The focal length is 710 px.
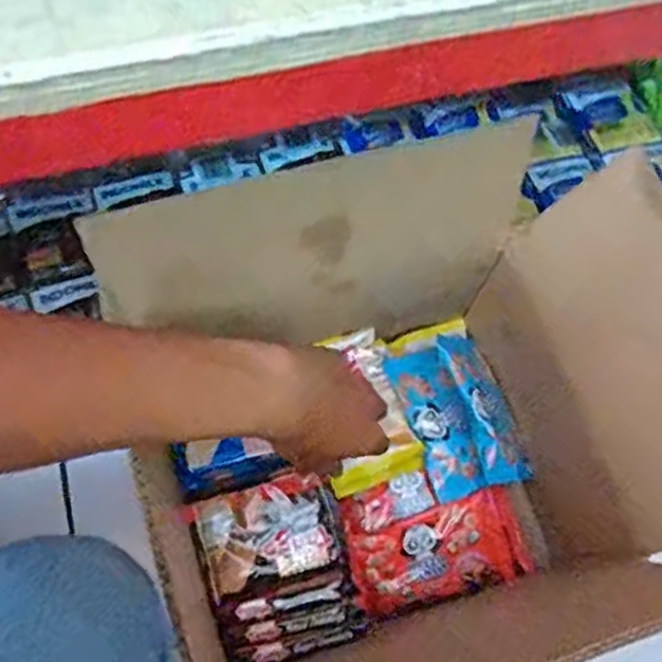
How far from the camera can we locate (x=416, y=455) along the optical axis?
2.240 feet

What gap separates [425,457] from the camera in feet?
2.24

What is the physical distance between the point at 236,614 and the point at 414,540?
175 mm

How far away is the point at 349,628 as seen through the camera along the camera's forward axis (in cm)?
60.5

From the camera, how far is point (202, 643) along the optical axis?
1.956 feet

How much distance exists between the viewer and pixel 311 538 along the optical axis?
64.0cm

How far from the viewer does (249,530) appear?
0.64 m

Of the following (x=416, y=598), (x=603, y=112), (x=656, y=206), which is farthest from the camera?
(x=603, y=112)

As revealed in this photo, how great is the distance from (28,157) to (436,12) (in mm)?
205

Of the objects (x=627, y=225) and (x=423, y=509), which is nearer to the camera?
(x=627, y=225)

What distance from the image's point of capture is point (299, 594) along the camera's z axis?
61.8 cm

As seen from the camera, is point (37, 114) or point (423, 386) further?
point (423, 386)

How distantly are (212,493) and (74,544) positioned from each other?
30.3 centimetres

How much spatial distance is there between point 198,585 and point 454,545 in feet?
0.78

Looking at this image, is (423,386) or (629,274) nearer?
(629,274)

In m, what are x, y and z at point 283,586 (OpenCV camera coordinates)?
(-0.042, 0.227, 0.624)

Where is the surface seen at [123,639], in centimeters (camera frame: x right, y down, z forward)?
(-10.2, 15.2, 34.6)

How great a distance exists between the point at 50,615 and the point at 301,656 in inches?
12.41

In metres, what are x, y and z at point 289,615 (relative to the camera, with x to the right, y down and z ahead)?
(-0.036, 0.246, 0.606)

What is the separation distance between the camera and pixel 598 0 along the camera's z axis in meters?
0.34

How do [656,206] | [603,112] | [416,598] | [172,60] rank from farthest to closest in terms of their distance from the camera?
[603,112] > [416,598] > [656,206] > [172,60]

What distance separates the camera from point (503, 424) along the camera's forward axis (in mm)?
672

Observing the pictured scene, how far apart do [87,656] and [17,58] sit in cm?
27.5
